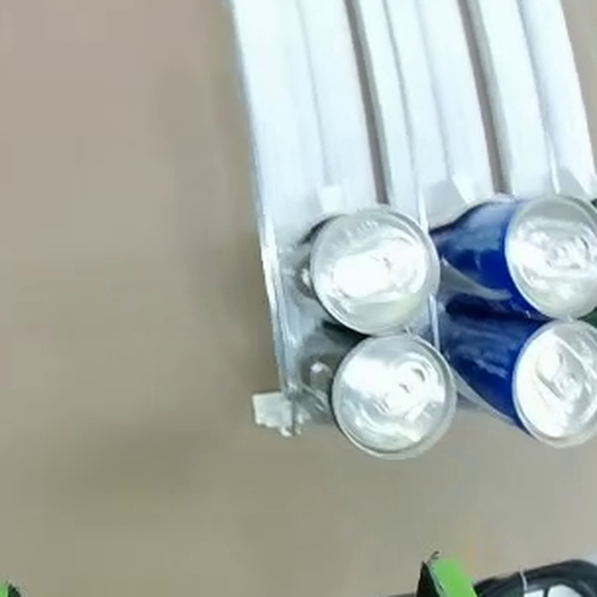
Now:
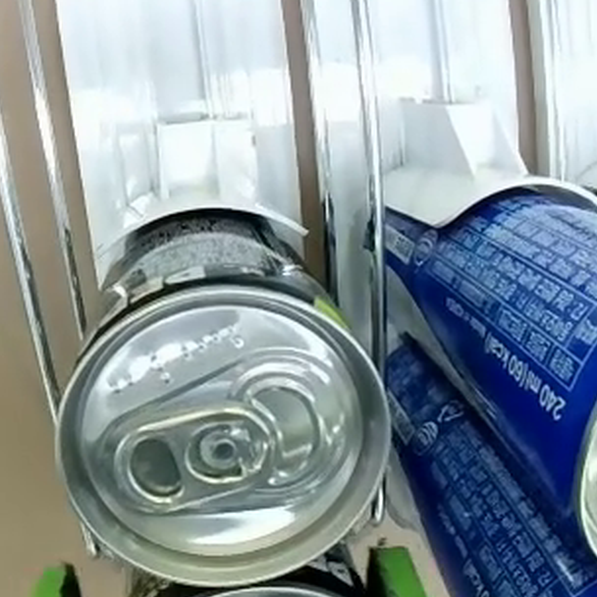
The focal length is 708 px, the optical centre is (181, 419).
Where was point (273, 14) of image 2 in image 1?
[364, 148]
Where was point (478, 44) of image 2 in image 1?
[468, 157]
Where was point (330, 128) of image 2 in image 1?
[396, 205]
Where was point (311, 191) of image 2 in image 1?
hidden
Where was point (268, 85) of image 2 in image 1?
[363, 184]
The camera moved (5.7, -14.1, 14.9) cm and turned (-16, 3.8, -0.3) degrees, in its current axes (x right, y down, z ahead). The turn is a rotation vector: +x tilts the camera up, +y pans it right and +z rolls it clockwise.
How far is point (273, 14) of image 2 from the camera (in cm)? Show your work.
Match in image 1: (364, 148)
Lens distortion: too large to triangulate
Estimated depth: about 18.3 cm
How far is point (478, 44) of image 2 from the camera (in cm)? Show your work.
Match in image 1: (468, 157)
Lens distortion: too large to triangulate
Estimated depth: about 18.6 cm
